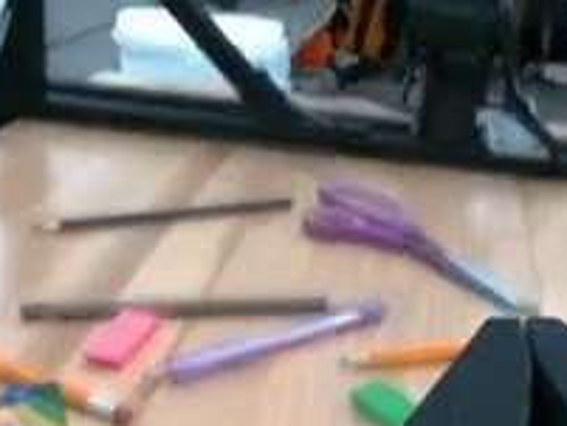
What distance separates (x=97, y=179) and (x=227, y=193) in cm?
9.2

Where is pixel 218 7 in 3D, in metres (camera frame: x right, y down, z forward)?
(-0.175, -0.592, 2.680)

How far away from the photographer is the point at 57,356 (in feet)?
1.491

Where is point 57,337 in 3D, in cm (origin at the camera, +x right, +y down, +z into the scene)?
(-10.7, 6.0, 47.1)

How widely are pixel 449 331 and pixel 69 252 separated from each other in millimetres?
229

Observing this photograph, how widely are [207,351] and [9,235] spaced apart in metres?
0.190

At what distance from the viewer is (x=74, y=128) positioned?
78.2cm

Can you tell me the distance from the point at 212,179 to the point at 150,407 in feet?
0.955

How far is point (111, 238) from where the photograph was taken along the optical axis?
0.582m

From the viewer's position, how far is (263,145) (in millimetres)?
764

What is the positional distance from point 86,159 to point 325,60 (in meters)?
2.948

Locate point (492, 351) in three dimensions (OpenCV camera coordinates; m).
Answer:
(0.022, 0.014, 0.093)

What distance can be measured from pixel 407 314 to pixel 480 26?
0.286 metres

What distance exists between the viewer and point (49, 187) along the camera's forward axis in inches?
25.88

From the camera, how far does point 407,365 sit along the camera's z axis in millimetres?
456

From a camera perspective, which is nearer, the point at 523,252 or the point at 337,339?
the point at 337,339

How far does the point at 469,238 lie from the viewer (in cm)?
60.8

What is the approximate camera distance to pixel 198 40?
2.425 ft

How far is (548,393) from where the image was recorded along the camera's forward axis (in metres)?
0.083
